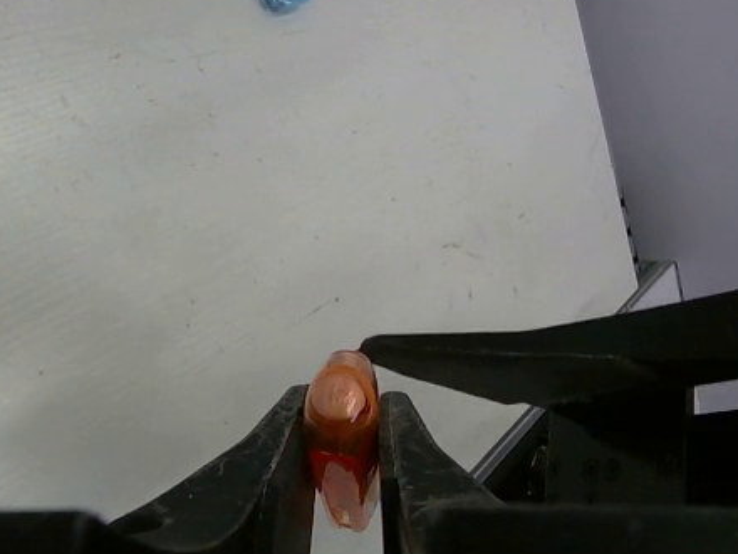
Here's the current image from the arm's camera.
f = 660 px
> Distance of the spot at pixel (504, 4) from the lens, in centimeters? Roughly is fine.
Depth: 47 centimeters.
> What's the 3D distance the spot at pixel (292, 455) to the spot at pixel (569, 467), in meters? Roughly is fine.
Looks like 0.13 meters.
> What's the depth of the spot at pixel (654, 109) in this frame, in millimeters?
Looks like 594 millimeters.
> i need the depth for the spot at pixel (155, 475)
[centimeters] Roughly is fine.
It's roughly 28 centimeters from the lens.
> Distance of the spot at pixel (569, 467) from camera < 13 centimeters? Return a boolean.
False
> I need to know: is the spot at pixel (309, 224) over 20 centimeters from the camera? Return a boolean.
True
